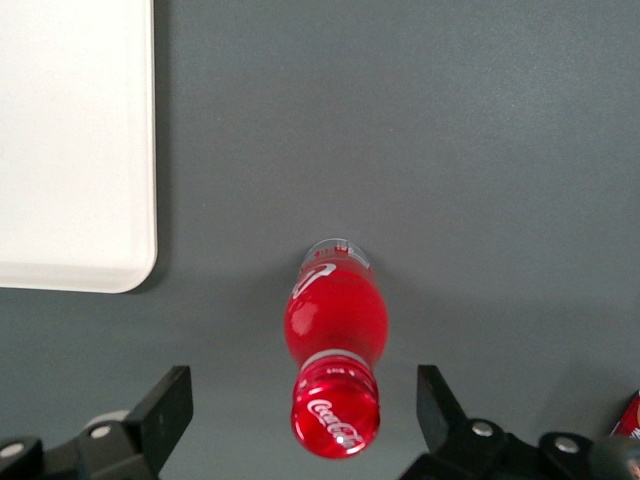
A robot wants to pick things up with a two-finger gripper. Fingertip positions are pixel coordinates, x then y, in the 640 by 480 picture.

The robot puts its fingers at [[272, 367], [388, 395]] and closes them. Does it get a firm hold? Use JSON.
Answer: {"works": true}

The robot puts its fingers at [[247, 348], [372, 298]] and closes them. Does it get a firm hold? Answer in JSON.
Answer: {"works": false, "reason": "slips"}

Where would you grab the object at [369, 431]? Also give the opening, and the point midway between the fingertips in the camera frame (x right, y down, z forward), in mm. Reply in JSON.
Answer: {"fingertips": [[268, 319], [403, 417]], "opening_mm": 66, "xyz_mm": [5, 49, 147]}

